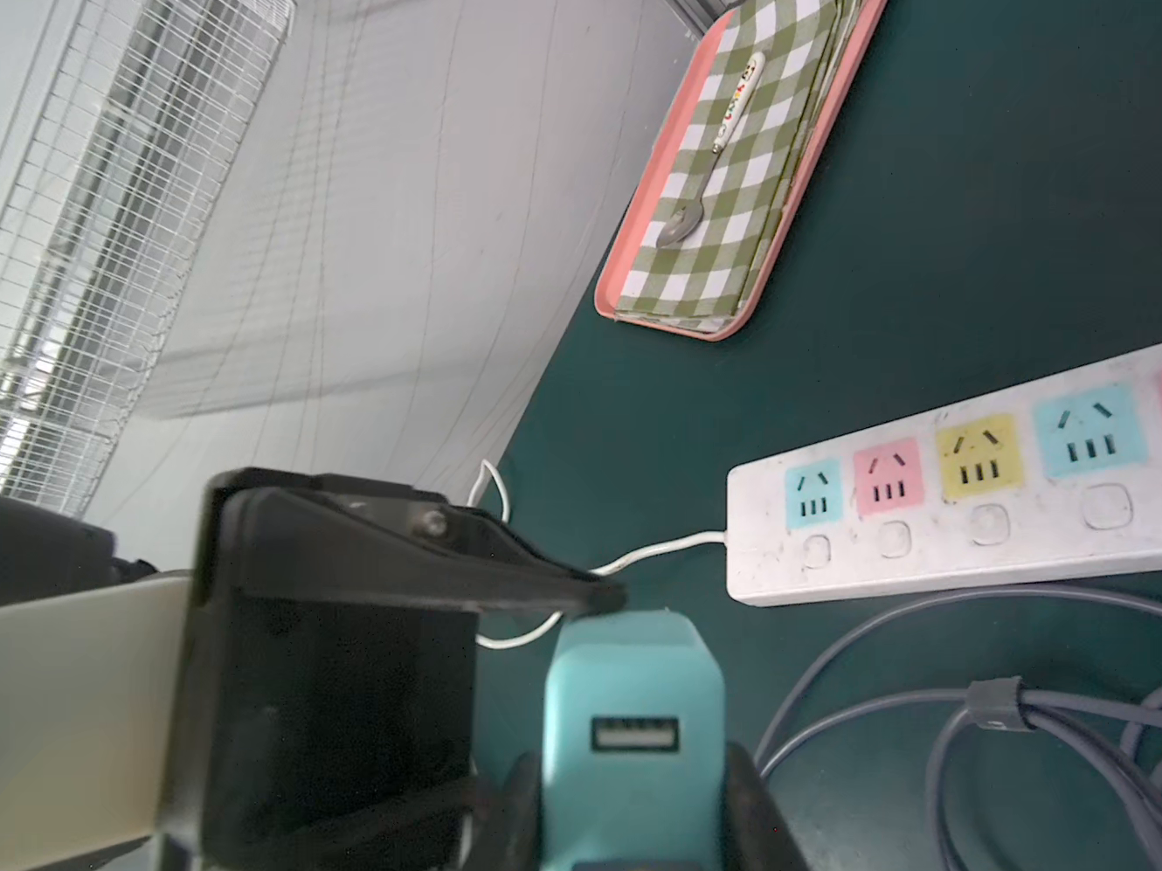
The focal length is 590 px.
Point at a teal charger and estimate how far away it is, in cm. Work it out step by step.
Pixel: (633, 687)
Edges: (541, 788), (721, 789)
Apparent span = √((721 - 541)² + (789 - 788)²) = 180 px
Actual span ≈ 2.4 cm
Depth = focal length · actual span / apparent span = 590 · 2.4 / 180 = 7.9 cm
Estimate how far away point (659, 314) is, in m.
0.52
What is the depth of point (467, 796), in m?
0.14
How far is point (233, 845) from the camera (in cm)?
11.6
